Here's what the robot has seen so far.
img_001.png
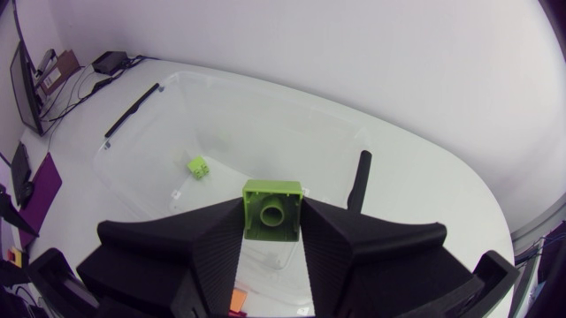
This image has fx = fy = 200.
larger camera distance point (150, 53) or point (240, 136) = point (150, 53)
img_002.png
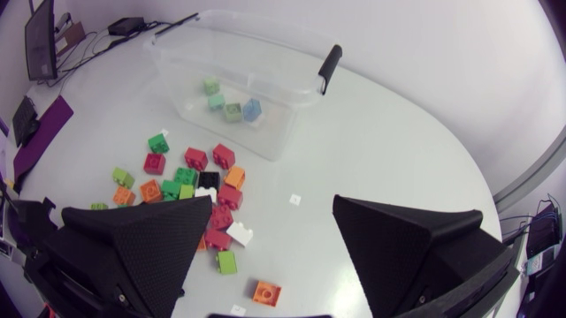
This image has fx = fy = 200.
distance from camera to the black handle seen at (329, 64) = 223 mm
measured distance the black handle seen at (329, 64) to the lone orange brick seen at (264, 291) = 298 mm
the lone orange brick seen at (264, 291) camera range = 213 mm
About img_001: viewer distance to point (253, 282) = 254 mm
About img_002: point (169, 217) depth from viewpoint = 61 mm
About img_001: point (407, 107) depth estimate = 416 mm
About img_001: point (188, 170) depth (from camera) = 353 mm
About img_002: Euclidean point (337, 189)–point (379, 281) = 288 mm
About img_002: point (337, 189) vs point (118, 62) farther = point (118, 62)
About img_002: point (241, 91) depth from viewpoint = 232 mm
